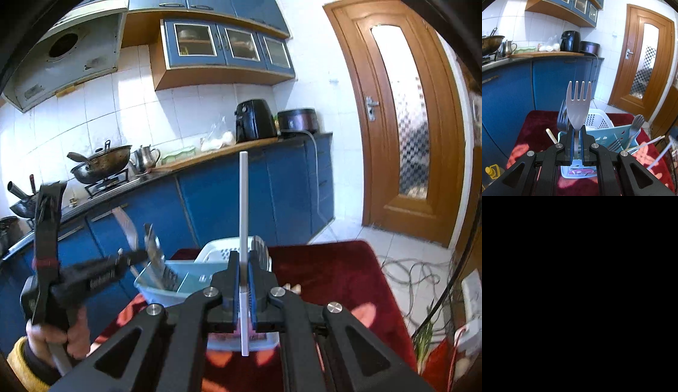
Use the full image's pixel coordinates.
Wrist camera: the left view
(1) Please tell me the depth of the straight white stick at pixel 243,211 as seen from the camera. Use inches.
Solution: I'd say 4.6 in.
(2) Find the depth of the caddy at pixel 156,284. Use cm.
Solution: Around 25.4 cm.
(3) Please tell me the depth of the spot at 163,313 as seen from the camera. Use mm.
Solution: The depth is 63 mm.
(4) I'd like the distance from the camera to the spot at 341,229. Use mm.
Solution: 1395 mm.
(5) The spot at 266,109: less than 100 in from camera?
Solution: yes
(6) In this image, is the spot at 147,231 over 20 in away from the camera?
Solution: no
